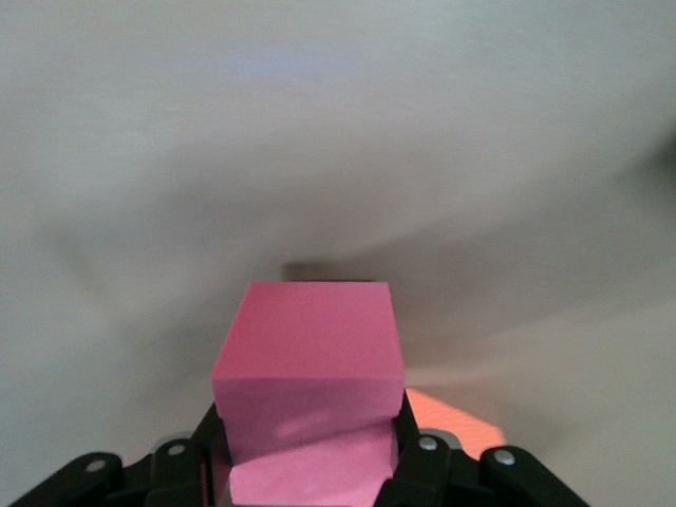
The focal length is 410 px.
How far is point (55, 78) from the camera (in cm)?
16.1
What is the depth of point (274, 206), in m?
0.18
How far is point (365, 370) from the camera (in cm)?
12.8
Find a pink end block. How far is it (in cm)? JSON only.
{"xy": [308, 370], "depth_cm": 12.7}
